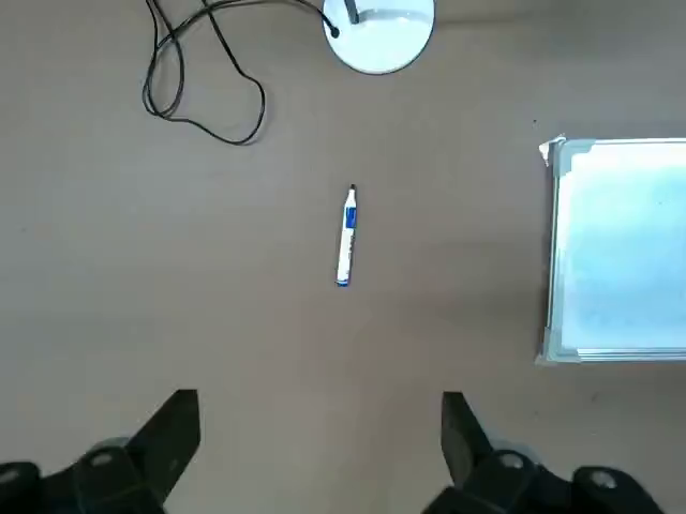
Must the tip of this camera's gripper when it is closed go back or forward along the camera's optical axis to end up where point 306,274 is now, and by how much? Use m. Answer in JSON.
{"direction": "forward", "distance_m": 0.422}

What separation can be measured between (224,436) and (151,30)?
57.4 cm

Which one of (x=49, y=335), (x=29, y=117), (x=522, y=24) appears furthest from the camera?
(x=49, y=335)

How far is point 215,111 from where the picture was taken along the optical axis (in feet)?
1.816

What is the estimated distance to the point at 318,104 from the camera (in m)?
0.547

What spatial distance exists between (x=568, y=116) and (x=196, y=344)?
1.947ft

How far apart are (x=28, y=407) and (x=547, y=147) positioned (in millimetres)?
832

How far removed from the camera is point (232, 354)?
597 mm

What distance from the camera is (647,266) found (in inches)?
21.55

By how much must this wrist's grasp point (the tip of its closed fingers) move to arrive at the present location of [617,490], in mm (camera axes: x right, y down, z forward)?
(64, -4, -71)

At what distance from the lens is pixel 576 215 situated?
543 millimetres

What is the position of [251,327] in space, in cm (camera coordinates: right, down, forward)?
(-13.3, 9.1, 59.0)

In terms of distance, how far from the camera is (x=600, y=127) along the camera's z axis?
53.5 cm

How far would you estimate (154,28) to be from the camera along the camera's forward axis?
1.776 ft

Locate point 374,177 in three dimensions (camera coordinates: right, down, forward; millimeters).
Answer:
(40, -115, 556)

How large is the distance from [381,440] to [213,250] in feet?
1.195

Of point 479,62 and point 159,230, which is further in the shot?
point 159,230

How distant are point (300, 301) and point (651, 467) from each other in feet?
1.826

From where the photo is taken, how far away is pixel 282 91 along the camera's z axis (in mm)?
547

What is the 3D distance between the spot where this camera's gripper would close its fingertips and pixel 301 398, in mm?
471

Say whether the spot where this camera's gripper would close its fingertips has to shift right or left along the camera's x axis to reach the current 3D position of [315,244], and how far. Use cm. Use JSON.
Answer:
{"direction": "left", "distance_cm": 3.2}

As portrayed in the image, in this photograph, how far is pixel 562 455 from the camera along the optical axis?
1.955 feet

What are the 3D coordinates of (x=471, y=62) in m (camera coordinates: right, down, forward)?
(0.162, -0.258, 0.532)

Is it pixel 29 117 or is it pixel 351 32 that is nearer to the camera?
pixel 351 32

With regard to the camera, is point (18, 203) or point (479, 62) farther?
point (18, 203)

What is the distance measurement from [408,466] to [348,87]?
54.0cm

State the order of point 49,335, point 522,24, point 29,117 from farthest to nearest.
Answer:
1. point 49,335
2. point 29,117
3. point 522,24
